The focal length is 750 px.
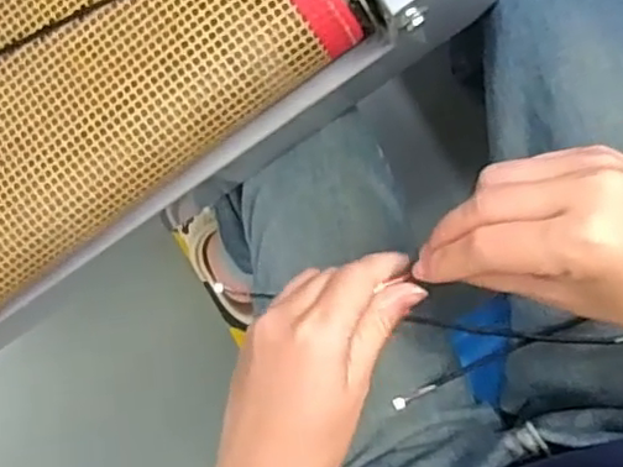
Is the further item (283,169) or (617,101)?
(283,169)

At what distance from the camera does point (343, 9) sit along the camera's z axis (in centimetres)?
38.6

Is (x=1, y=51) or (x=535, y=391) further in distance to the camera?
(x=535, y=391)

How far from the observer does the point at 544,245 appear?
0.277m

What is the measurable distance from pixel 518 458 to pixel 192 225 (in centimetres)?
59.0

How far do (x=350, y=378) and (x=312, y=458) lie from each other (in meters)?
0.036

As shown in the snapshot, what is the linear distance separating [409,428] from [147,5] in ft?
0.949

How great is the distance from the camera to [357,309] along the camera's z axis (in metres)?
0.320

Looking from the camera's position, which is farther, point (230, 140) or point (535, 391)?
point (535, 391)

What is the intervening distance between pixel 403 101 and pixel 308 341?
0.674 metres

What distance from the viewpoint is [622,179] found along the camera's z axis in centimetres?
27.9

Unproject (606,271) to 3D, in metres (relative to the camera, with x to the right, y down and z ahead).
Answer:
(0.102, 0.013, 0.275)

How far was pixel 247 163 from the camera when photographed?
56.8 centimetres

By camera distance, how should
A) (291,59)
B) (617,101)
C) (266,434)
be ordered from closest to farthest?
(266,434) → (291,59) → (617,101)

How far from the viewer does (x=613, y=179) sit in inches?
10.93

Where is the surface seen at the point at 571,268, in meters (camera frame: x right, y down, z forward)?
(0.091, 0.012, 0.276)

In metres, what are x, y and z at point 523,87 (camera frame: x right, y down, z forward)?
(0.139, -0.098, 0.506)

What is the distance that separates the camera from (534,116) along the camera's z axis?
19.79 inches

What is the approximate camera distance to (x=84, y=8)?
0.397m

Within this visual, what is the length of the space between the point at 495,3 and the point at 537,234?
11.37 inches

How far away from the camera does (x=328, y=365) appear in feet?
1.012

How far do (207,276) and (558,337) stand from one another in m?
0.557

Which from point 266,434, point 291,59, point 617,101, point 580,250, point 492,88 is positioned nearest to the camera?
point 580,250
